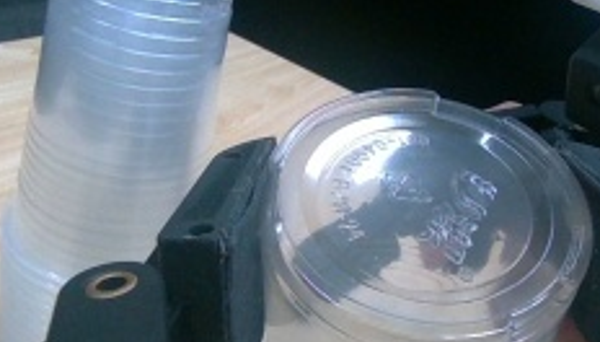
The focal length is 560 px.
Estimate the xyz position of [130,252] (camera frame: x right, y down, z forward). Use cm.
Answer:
(-5.4, 2.6, 18.8)

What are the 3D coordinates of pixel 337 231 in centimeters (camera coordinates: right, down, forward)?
(0.6, 1.0, 8.9)

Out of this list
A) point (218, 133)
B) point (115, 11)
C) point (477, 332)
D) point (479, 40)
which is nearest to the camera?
point (477, 332)

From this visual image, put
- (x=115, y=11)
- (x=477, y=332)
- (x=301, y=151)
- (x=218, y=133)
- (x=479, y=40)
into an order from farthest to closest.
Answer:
(x=479, y=40) → (x=218, y=133) → (x=115, y=11) → (x=301, y=151) → (x=477, y=332)

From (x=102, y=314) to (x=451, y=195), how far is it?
0.056 m

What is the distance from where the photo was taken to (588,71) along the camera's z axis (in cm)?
14.7

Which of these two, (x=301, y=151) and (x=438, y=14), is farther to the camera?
(x=438, y=14)

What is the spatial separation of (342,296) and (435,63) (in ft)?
3.239

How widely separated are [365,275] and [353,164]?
0.077ft

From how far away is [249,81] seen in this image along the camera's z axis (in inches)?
23.06

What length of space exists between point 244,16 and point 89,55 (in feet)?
3.741

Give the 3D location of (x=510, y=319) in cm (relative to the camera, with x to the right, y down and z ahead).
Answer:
(3.0, 2.1, 7.8)

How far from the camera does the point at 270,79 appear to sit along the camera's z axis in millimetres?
606

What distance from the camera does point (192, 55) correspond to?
0.168m

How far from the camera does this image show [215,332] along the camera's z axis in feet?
0.260

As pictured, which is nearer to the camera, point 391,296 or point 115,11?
point 391,296

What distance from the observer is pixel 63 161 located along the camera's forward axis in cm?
17.5

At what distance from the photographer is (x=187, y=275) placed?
77mm

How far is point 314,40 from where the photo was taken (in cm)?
115.6

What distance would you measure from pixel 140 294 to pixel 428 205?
47 mm

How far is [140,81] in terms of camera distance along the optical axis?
165mm

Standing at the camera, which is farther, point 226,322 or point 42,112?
point 42,112
